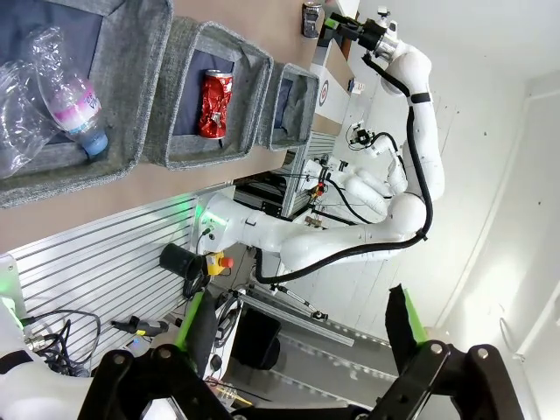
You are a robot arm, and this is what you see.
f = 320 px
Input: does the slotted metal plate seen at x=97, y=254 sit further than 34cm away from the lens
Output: yes
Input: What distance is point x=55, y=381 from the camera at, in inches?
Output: 11.2in
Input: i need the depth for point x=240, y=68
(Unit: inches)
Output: 24.0in
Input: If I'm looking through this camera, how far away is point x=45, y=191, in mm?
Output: 242mm
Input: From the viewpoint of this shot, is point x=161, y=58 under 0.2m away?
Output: no
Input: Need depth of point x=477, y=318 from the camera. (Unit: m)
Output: 2.736m
